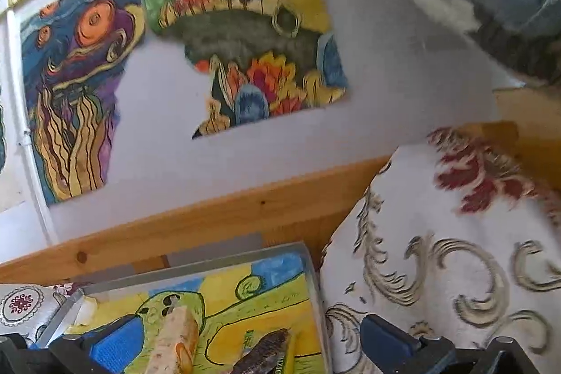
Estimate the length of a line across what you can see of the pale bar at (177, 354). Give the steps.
True size ≈ 4.1 cm
Endpoints: (152, 346), (193, 360)
Size in pixels = √((193 - 152)² + (360 - 346)²) = 43 px
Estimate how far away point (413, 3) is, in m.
0.39
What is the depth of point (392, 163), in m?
0.33
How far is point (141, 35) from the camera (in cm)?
43.5
